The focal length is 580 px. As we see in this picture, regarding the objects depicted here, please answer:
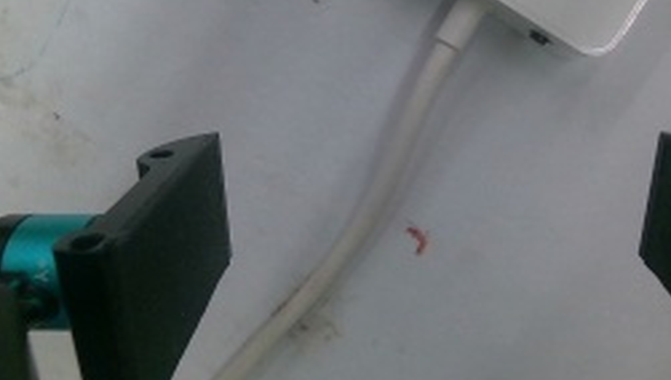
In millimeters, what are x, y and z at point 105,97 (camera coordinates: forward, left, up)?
(217, 83, 34)

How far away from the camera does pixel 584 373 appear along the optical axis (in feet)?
0.716

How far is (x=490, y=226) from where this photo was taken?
0.210 metres

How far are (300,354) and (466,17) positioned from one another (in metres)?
0.139

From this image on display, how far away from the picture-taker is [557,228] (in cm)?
20.8

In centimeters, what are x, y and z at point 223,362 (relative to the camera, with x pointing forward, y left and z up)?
(23.4, 4.3, -6.7)

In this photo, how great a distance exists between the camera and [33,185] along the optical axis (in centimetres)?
22.7

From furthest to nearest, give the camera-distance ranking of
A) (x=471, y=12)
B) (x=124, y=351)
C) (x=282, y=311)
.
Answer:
(x=282, y=311), (x=471, y=12), (x=124, y=351)

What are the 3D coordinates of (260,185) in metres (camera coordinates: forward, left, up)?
(0.217, 0.027, 0.002)

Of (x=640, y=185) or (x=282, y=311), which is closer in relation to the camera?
(x=640, y=185)

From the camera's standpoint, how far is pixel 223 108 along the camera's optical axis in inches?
8.36

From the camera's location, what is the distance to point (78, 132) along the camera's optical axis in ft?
0.723

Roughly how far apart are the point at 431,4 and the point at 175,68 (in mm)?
94

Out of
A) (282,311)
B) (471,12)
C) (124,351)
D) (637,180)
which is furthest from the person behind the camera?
(282,311)

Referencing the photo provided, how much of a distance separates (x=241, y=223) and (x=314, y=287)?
36mm

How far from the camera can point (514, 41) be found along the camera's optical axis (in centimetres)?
19.6

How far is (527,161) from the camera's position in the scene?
0.204m

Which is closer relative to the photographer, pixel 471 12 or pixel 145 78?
pixel 471 12

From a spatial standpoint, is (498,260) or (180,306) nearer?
(180,306)

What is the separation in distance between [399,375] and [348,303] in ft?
0.116

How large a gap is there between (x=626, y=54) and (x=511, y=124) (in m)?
0.046

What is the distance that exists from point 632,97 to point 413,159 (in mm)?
80

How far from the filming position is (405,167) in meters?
0.209
